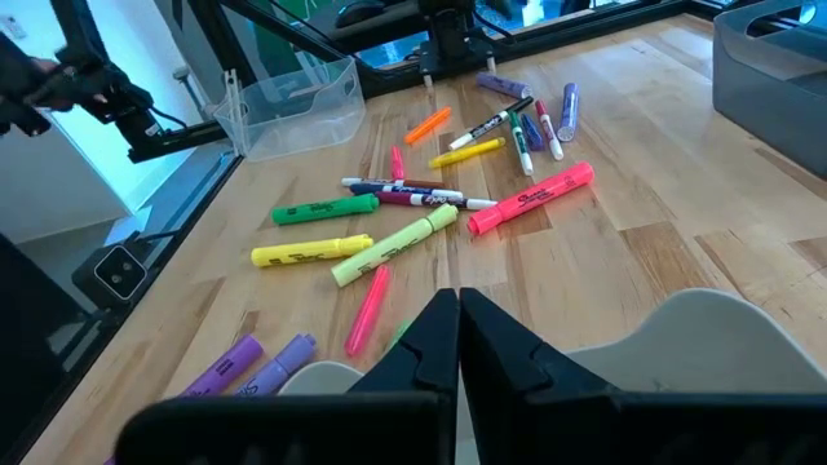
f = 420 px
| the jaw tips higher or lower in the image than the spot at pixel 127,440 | higher |
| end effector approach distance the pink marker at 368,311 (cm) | 17 |
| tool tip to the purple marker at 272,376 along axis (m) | 0.13 |
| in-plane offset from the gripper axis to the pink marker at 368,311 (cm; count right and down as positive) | (-5, 11) |
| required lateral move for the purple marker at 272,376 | left |
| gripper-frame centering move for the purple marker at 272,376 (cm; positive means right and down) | (-11, 13) |
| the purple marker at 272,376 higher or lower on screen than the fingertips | lower |
